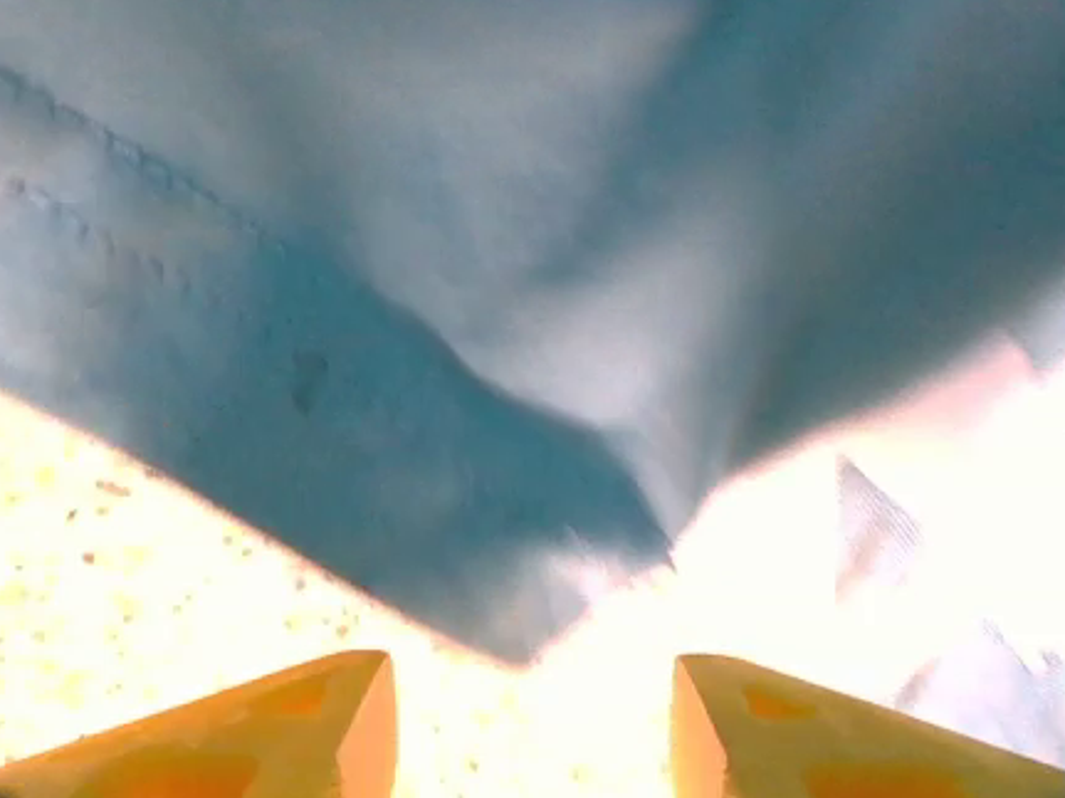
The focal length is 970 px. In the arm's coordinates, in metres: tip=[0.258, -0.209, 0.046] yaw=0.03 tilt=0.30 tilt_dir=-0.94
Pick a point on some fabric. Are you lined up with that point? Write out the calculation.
Fabric: at (470, 127)
Spot straight below the gripper: (486, 451)
Offset right in the image ~ -0.001 m
Offset up in the image ~ 0.044 m
Image right, in the arm's axes = (cos(yaw), sin(yaw)) = (cos(0.03), sin(0.03)) = (1.000, 0.030)
Image up, in the arm's axes = (-sin(yaw), cos(yaw)) = (-0.030, 1.000)
Move = offset right * image right + offset up * image up = -0.001 * (1.000, 0.030) + 0.044 * (-0.030, 1.000) = (-0.002, 0.044) m
Target = tip + move = (0.258, -0.209) + (-0.002, 0.044) = (0.256, -0.165) m
Length of the move = sqrt((-0.002)**2 + 0.044**2) = 0.044 m
Lined up (within 0.02 m)? 0.044 >= 0.02, so no
